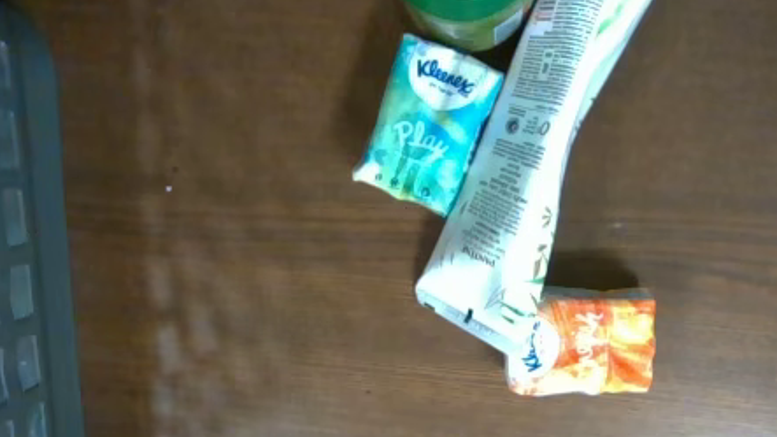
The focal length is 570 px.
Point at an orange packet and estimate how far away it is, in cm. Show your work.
Position in the image: (590, 343)
Edges: (581, 290), (581, 392)
Size in pixels = 392 - 290 = 102 px
Real size ≈ 5.4 cm
Distance = focal length · real size / size in pixels = 570 · 5.4 / 102 = 30.2 cm
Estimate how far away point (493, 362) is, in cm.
32.3
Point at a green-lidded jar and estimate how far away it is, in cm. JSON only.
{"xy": [469, 13], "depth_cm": 22.4}
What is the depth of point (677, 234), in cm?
30.2
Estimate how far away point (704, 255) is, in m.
0.303
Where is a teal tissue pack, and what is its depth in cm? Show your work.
Position in the image: (442, 90)
Edges: (400, 199), (455, 51)
Size in pixels = √((455 - 400)² + (199 - 51)²) = 158 px
Real size ≈ 7.4 cm
Distance = focal length · real size / size in pixels = 570 · 7.4 / 158 = 26.7 cm
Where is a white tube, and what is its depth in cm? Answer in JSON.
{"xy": [481, 281], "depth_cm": 28.0}
